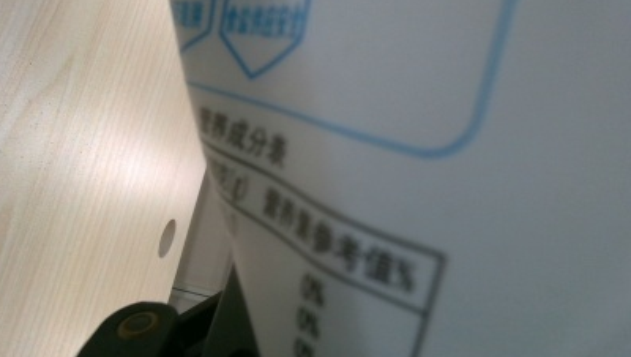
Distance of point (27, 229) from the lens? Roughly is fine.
18 centimetres
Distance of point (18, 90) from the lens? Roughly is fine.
16 centimetres
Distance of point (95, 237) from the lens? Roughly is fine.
25 centimetres
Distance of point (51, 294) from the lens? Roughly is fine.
21 centimetres
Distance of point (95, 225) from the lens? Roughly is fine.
24 centimetres
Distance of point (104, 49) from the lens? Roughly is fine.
21 centimetres
